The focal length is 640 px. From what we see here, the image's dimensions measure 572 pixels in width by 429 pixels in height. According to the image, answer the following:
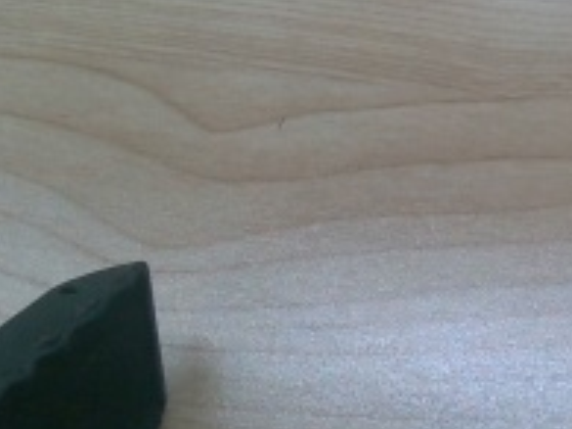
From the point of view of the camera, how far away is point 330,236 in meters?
0.11

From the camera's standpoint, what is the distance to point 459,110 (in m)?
0.12

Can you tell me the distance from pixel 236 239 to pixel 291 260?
0.035ft

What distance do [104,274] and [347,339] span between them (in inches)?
1.46

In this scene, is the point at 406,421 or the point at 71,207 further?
the point at 71,207

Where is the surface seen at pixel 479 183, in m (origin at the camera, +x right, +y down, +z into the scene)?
(0.034, -0.006, 0.110)

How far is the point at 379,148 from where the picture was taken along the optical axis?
0.12 meters

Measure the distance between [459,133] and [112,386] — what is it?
2.87 inches

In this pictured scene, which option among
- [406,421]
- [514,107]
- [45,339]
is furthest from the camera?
[514,107]

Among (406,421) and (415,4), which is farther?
(415,4)

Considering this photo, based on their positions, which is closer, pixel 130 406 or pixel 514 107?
pixel 130 406

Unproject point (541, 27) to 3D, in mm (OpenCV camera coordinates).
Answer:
(52, -38, 125)

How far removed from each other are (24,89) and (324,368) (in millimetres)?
83

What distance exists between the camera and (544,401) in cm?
9.0

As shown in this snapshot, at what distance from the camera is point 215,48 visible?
0.444ft

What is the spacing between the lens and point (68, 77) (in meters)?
0.14

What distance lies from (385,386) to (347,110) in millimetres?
54

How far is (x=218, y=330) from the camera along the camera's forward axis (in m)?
0.10

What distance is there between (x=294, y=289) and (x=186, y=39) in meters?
0.06

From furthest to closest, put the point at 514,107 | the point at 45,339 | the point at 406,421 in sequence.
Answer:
the point at 514,107 → the point at 406,421 → the point at 45,339

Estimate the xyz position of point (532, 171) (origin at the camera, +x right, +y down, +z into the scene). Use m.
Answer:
(0.044, -0.008, 0.109)

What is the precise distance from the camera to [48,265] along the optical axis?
0.12 m

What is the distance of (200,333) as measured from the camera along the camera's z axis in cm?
10.5
